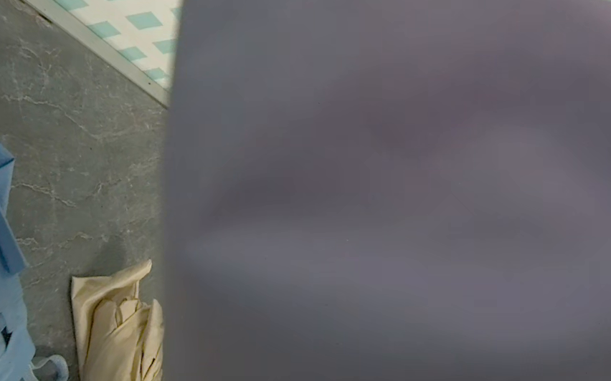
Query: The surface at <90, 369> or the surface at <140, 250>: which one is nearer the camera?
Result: surface at <90, 369>
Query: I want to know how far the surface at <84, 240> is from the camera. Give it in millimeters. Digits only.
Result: 485
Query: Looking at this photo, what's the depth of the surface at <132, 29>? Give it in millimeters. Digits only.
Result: 557
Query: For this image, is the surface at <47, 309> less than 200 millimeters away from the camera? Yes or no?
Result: no
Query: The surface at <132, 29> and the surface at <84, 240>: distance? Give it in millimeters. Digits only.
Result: 225
